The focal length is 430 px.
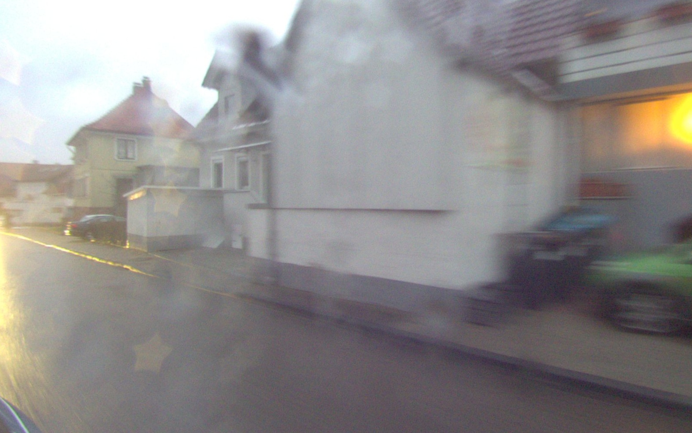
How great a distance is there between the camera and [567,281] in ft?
20.2

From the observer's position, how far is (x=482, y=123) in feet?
19.0

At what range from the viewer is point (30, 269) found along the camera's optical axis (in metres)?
14.0

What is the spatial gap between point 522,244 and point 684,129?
157 inches

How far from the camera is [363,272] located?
6787 mm

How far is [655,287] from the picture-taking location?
15.7 ft

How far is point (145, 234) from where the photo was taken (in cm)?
1658

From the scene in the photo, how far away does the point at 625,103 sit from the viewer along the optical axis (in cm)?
778

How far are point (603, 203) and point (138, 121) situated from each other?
36066 mm

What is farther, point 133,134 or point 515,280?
point 133,134

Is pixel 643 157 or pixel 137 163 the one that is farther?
pixel 137 163

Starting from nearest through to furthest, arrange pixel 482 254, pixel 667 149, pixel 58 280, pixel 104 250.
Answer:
1. pixel 482 254
2. pixel 667 149
3. pixel 58 280
4. pixel 104 250

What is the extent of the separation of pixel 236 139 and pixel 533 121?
13572 millimetres

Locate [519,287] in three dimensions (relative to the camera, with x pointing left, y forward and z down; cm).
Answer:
(-249, 609, 99)

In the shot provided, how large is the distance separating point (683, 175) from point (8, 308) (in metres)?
12.0

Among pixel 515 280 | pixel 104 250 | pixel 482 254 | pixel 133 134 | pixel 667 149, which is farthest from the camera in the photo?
pixel 133 134

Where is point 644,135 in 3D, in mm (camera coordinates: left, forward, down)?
(-5416, 7594, -1435)

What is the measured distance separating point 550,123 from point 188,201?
14.2 meters

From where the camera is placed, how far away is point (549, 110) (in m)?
7.53

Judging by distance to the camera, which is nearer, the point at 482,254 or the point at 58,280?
the point at 482,254

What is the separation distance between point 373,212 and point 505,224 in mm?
1988

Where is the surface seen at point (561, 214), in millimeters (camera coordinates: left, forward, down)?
(-4129, 8112, -38)

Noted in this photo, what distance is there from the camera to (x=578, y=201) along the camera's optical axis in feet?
26.5
